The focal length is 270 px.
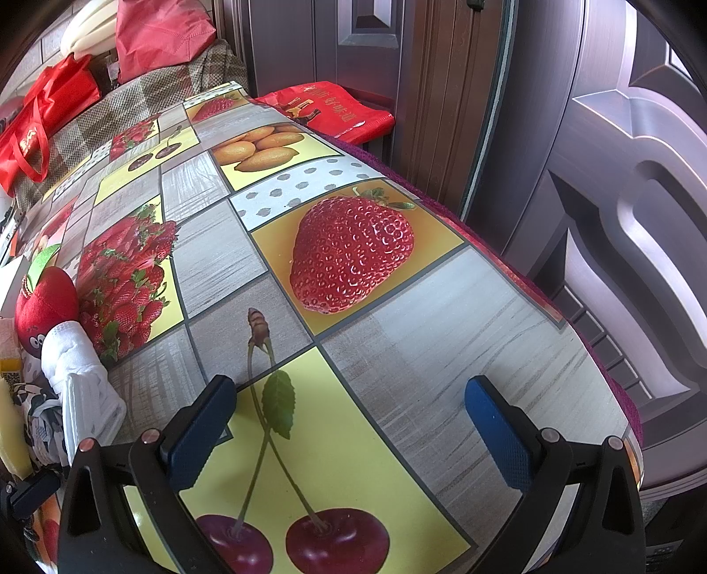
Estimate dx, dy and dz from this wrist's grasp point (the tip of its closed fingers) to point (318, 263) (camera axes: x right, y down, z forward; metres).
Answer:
(-0.018, -0.055, 0.010)

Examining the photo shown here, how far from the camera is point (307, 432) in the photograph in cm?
9.7

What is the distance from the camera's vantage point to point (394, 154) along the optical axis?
512 mm

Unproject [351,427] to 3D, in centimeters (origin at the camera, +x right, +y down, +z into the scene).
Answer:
(0.0, 5.0, 9.8)

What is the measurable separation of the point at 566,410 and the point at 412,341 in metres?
0.087

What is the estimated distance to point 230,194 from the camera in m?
0.176

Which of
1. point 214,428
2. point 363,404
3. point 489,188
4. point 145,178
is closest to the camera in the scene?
point 214,428

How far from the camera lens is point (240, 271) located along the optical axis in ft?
0.456

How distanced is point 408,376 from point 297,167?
167 millimetres

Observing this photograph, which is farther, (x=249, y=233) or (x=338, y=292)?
(x=249, y=233)

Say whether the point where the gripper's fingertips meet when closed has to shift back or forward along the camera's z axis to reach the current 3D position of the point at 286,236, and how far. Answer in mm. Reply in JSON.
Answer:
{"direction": "forward", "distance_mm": 20}

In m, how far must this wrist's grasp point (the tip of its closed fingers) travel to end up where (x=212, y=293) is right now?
0.085

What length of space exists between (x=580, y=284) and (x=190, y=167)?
0.526m

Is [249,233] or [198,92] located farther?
[198,92]

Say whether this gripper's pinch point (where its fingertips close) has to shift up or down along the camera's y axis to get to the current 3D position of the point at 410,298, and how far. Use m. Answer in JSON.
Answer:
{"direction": "up", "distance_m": 0.037}

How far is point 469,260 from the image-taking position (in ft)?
0.448

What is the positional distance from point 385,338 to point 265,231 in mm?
94

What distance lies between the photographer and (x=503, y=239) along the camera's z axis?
0.387 metres

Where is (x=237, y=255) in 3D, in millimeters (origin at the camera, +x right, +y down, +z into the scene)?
(-65, -25, 145)

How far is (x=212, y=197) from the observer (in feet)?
0.580

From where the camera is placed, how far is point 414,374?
10.8cm

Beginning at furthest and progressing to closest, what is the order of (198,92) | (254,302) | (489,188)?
(198,92)
(489,188)
(254,302)

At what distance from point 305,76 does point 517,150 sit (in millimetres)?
591

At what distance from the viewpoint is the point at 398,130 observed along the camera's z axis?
0.463 m

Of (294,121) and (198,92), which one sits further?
(198,92)

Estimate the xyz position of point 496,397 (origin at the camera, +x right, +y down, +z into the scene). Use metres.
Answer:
(0.052, 0.035, 0.084)

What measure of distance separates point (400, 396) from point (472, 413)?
3.0 centimetres
